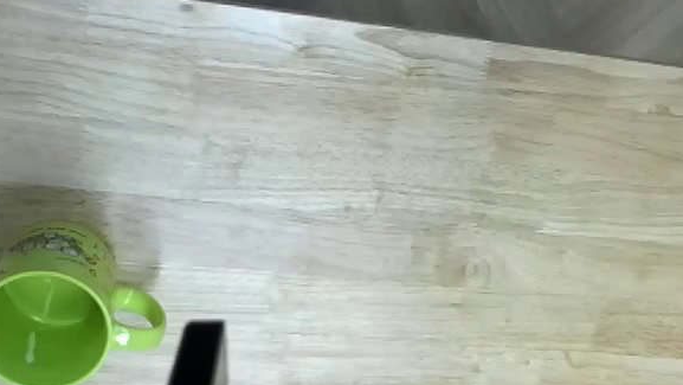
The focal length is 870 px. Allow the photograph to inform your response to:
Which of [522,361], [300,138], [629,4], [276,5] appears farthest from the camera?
[629,4]

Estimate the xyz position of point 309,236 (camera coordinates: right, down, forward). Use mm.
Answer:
(-25, 33, 651)

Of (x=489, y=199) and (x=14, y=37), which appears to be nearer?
(x=14, y=37)

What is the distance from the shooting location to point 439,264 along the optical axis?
2.234 feet

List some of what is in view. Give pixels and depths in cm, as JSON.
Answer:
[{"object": "mug", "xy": [43, 323], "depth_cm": 61.1}]

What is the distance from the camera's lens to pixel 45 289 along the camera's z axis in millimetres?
614

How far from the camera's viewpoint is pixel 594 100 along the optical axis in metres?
0.665

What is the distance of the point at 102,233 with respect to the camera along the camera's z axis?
2.028ft

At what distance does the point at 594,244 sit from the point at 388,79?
0.221 m

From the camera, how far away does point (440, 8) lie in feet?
4.362

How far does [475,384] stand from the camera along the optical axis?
723 millimetres

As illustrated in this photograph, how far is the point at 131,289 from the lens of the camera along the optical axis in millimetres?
613

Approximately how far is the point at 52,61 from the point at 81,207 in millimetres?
104

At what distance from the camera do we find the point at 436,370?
0.710 metres

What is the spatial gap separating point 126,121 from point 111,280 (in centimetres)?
11.0

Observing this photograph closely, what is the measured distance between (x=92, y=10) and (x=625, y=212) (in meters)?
0.430

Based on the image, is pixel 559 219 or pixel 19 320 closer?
pixel 19 320

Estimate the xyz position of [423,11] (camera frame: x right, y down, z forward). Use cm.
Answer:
(12.0, -26.9, 132.6)
